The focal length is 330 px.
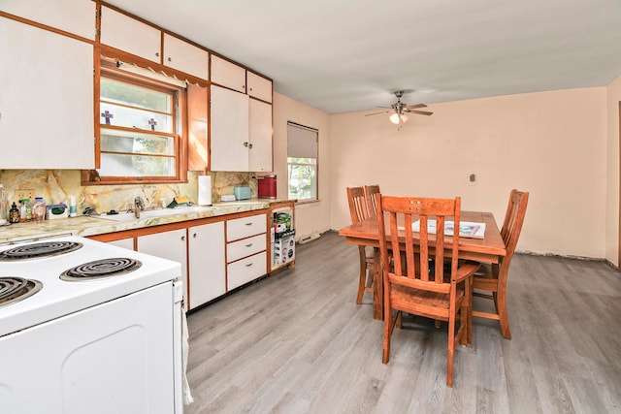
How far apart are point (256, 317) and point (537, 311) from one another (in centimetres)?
240

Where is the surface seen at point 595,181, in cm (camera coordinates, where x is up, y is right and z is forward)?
(35, 389, 445)

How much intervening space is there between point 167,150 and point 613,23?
13.2 feet

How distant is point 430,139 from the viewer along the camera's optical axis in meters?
5.46

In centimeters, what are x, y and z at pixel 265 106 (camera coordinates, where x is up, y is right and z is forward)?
(124, -55, 399)

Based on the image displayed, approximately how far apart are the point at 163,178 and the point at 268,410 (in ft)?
7.66

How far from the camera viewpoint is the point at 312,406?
1664mm

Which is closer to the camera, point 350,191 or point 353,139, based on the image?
point 350,191

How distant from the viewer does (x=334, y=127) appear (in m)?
6.42

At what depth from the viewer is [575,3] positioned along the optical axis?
2.32 m

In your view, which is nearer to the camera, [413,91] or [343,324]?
[343,324]

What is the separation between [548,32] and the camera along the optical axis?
9.11 feet

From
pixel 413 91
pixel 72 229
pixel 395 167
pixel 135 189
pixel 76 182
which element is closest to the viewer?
pixel 72 229

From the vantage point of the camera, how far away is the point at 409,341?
7.60 ft

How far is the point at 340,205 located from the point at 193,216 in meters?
4.08

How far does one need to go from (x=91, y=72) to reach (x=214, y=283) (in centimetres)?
187

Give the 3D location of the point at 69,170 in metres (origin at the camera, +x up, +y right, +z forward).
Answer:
(0.27, -1.78, 2.40)

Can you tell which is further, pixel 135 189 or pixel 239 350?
pixel 135 189

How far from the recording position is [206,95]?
318cm

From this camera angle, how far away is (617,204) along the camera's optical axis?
4.06 metres

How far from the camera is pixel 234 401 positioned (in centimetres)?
170

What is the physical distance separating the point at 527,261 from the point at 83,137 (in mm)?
5192

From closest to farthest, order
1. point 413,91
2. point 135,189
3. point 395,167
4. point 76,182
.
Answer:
point 76,182 < point 135,189 < point 413,91 < point 395,167
